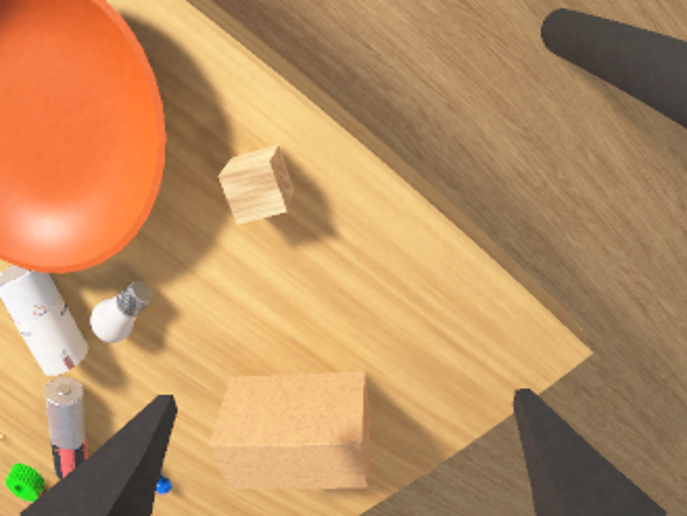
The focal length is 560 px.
Give the along-axis distance from the fingertip plane to the battery at [65, 423].
A) 0.069 metres B) 0.044 metres
A) 0.069 metres
What's the left-right separation from the fingertips to the block at [257, 184]?
A) left by 0.031 metres B) right by 0.031 metres
A) left by 0.031 metres
Estimate the gripper-frame move that brings the fingertips to the box at [295, 431].
A) right by 0.023 metres; up by 0.065 metres; forward by 0.050 metres B) right by 0.023 metres; down by 0.065 metres; forward by 0.050 metres C) left by 0.023 metres; down by 0.065 metres; forward by 0.050 metres D) left by 0.023 metres; up by 0.065 metres; forward by 0.050 metres
C) left by 0.023 metres; down by 0.065 metres; forward by 0.050 metres
If the end effector should aim straight at the gear at [24, 481], what in-plane move is needed?
A) left by 0.214 metres; down by 0.163 metres B) right by 0.214 metres; down by 0.163 metres C) left by 0.214 metres; up by 0.163 metres D) right by 0.214 metres; up by 0.163 metres
A) left by 0.214 metres; down by 0.163 metres
Could you tell me how far to the left or right the bulb at [120, 312] is from the fingers?
A) left by 0.098 metres B) right by 0.098 metres
A) left by 0.098 metres
On the wrist camera, does the arm need to shift up or down to be pointed dead at the block at [257, 184]?
A) down B) up
B) up
gripper to the bowl at [38, 120] move?? left right up down fwd back
A) right by 0.123 metres; down by 0.059 metres; forward by 0.086 metres B) left by 0.123 metres; up by 0.059 metres; forward by 0.086 metres C) left by 0.123 metres; down by 0.059 metres; forward by 0.086 metres D) right by 0.123 metres; up by 0.059 metres; forward by 0.086 metres
B) left by 0.123 metres; up by 0.059 metres; forward by 0.086 metres
